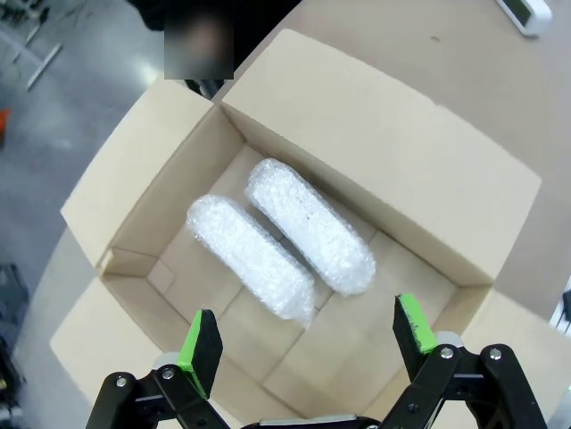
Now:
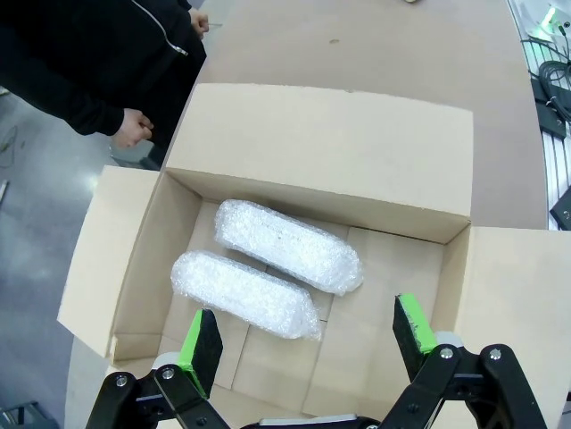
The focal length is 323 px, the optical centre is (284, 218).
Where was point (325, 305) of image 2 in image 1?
[324, 294]
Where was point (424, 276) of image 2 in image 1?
[426, 308]
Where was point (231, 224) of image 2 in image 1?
[266, 186]
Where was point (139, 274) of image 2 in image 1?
[157, 198]
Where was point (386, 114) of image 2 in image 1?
[462, 143]
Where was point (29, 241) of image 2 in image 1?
[63, 109]
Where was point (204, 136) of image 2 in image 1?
[272, 85]
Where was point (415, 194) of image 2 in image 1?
[455, 236]
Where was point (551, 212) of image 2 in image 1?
[564, 294]
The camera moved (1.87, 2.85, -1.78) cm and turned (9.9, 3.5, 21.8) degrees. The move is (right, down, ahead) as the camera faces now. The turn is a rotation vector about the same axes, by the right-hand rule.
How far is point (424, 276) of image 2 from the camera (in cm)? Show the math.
Same point in image 1: (426, 308)
Lens distortion: too large to triangulate
Estimated depth: about 36.1 cm
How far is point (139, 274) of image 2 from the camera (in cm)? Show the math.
Same point in image 1: (157, 198)
Lens distortion: too large to triangulate
Estimated depth: about 36.1 cm
